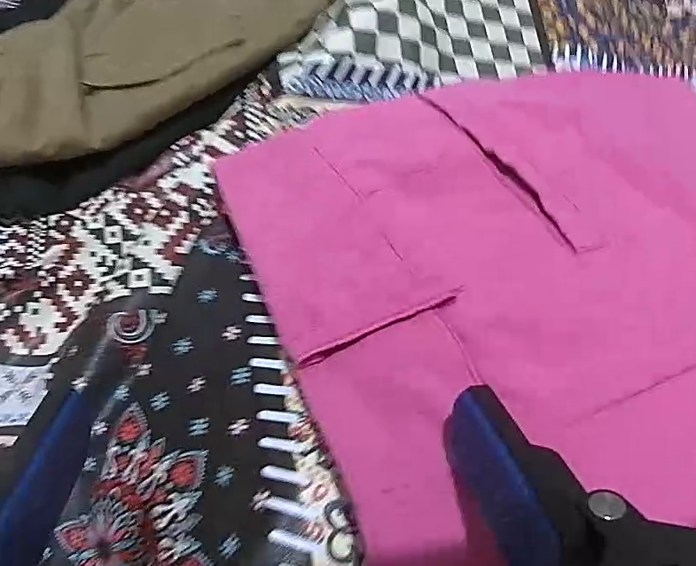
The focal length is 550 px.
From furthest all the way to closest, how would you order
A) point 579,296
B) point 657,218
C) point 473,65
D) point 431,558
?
1. point 473,65
2. point 657,218
3. point 579,296
4. point 431,558

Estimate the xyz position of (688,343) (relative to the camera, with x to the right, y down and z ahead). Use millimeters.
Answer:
(105, 20, 143)

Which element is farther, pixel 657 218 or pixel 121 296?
pixel 121 296

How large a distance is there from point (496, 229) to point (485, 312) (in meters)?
0.036

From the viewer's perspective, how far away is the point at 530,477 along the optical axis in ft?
0.280

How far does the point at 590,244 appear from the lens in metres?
0.172

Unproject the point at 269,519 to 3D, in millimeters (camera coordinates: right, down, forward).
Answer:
(-20, 66, 142)

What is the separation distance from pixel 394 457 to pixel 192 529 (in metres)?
0.067

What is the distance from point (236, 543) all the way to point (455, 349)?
8.2 centimetres

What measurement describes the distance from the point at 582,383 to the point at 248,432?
9.9 cm

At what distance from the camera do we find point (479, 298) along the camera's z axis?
0.523ft

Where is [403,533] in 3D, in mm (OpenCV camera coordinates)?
(15, 60, 121)

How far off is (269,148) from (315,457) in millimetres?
125

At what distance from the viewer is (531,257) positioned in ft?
0.559

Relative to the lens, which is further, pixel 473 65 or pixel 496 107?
pixel 473 65

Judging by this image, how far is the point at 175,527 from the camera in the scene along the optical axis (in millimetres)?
152

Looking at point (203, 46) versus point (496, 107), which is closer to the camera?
point (496, 107)

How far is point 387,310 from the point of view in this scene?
0.525 ft

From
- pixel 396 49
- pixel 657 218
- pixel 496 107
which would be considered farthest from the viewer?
pixel 396 49

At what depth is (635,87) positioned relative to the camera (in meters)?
0.243

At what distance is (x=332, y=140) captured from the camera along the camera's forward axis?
0.211m

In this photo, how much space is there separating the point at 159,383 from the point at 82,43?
29.1cm

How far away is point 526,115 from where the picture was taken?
0.708 ft
